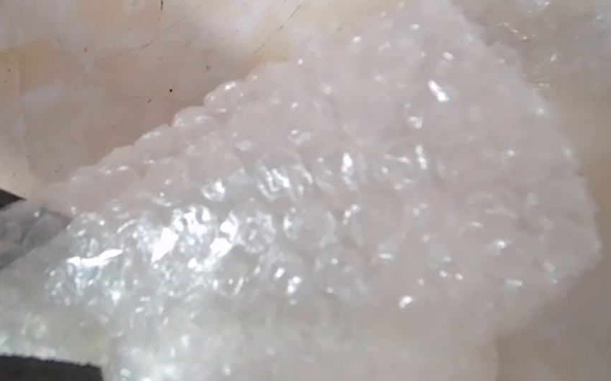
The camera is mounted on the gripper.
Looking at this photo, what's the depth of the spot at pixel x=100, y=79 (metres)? About 0.210 m
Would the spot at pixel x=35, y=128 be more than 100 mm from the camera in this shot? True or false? True
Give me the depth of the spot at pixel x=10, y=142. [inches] About 8.3 in
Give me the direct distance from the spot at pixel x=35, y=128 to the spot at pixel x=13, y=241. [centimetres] About 13.4 cm
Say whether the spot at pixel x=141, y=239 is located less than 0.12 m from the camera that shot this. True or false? True
